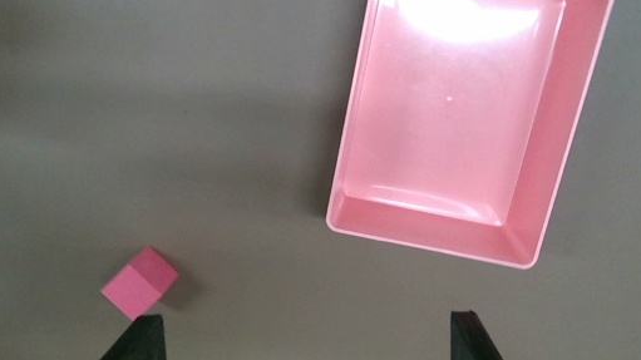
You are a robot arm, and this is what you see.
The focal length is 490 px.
**Question:** Camera-to-pink tray range? No need to be exact. Answer in a sentence.
**Answer:** I'd say 23 in.

**Question:** What's the camera's distance to the pink cube at pixel 146,277? No need to be exact. Answer in a sentence.
**Answer:** It's roughly 24 in from the lens.

**Question:** Determine the physical width of the pink cube at pixel 146,277. No need to be exact. Tell me briefly.
**Answer:** Around 3 in, I'd say.

